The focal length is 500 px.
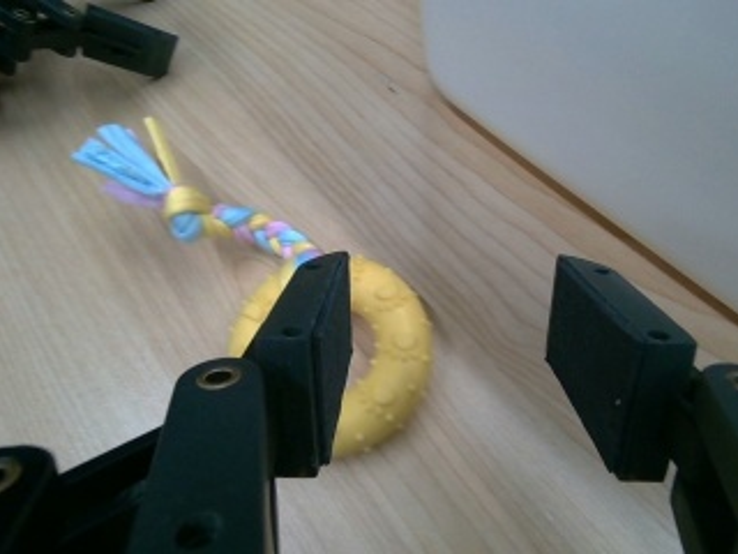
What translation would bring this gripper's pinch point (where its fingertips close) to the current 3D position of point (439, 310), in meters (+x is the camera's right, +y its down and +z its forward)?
(0.008, 0.006, 0.073)

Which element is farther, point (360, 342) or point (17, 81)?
point (17, 81)

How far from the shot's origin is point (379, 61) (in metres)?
0.255

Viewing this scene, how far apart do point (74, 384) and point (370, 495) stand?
0.383 feet

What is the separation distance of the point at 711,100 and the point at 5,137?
1.001ft

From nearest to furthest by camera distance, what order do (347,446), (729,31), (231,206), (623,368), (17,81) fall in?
(623,368)
(729,31)
(347,446)
(231,206)
(17,81)

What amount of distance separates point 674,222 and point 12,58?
267 millimetres

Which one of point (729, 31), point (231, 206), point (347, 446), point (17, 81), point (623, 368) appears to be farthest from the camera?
point (17, 81)

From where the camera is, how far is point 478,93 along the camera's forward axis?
18.4cm

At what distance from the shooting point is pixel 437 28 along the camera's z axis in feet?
0.589

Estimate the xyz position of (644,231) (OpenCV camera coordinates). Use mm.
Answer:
(93, -15, 162)

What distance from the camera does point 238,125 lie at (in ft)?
0.811

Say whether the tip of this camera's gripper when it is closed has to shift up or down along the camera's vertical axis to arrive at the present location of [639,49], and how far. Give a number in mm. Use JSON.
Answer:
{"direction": "up", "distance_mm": 63}

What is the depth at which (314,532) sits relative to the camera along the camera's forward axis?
0.155 m

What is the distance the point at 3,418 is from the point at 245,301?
94mm

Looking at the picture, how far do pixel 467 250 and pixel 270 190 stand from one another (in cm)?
9.0

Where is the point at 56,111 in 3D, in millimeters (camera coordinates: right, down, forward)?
(-159, -85, 269)

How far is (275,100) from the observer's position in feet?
0.828

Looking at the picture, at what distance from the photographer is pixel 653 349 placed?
0.225 ft

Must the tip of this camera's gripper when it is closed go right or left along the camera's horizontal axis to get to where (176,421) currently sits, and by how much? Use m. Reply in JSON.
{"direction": "left", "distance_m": 0.041}

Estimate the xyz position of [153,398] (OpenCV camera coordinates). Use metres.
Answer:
(-0.076, 0.043, 0.184)

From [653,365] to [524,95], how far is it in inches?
4.78

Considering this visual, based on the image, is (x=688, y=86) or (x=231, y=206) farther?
(x=231, y=206)

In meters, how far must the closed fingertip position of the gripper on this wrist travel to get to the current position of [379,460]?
0.075

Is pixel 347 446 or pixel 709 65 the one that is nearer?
pixel 709 65

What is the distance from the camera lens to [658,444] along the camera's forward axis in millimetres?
73

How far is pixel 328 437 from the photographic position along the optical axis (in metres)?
0.081
